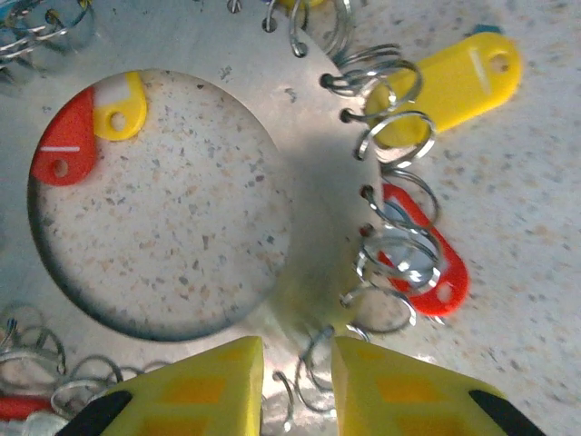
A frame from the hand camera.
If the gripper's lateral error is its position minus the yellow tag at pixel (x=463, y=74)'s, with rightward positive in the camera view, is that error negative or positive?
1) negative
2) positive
1
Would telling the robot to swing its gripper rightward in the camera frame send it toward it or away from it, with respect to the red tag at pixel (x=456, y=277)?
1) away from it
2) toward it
2
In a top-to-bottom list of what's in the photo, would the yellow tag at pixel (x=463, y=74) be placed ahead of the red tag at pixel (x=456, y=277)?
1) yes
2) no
1
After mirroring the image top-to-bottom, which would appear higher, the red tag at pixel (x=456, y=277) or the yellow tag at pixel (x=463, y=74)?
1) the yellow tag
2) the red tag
2
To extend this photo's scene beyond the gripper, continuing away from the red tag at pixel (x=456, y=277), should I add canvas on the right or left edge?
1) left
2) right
1
